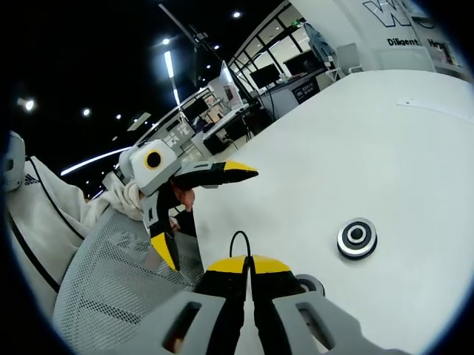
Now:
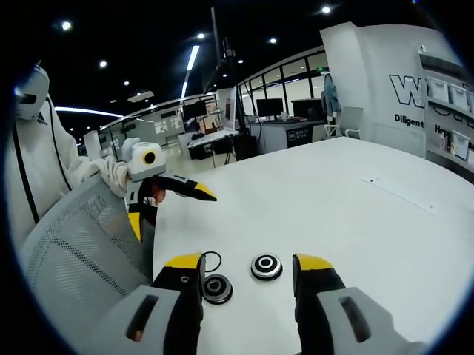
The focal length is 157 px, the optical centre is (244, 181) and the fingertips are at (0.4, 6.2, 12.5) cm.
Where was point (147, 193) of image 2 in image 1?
[172, 202]
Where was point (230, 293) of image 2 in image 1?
[323, 293]
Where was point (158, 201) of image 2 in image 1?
[189, 206]
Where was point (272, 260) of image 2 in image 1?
[365, 229]
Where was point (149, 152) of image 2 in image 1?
[151, 153]
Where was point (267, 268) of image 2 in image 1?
[361, 241]
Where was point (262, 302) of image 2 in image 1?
[366, 288]
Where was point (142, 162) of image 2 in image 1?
[147, 168]
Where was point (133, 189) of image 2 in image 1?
[150, 205]
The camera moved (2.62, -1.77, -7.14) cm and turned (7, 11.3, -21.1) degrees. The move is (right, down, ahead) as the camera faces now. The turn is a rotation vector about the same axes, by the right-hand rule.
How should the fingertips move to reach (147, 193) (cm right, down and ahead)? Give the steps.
In image 1: (172, 202)
Lens distortion: too large to triangulate
Estimated depth ~ 28.2 cm
Right of the camera ~ -20.2 cm
Down from the camera ~ 2.4 cm
From the fingertips = (right, down, depth) - fingertips = (-20.2, 2.4, 28.2) - (0.4, 6.2, 12.5) = (-20.6, -3.8, 15.7) cm
Between the fingers? no
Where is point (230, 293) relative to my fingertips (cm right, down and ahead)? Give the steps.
In image 1: (323, 293)
Lens distortion: too large to triangulate
Estimated depth ~ 16.6 cm
Right of the camera ~ -1.8 cm
Down from the camera ~ 14.5 cm
From the fingertips = (right, down, depth) - fingertips = (-1.8, 14.5, 16.6) - (0.4, 6.2, 12.5) = (-2.2, 8.3, 4.1) cm
Between the fingers? no
